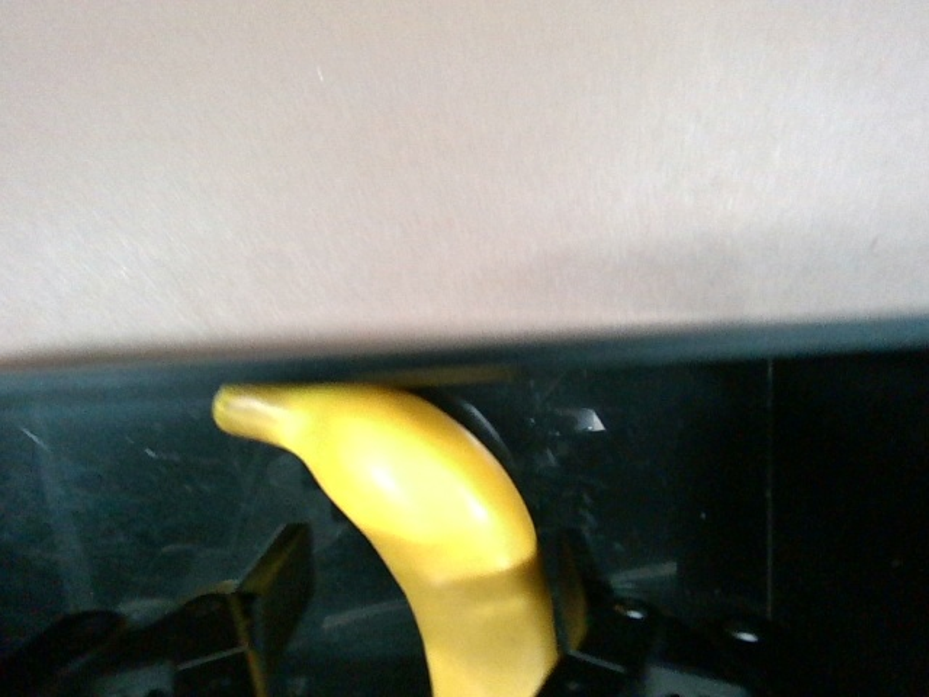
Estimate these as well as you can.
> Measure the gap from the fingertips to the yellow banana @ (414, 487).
About 4.4 cm
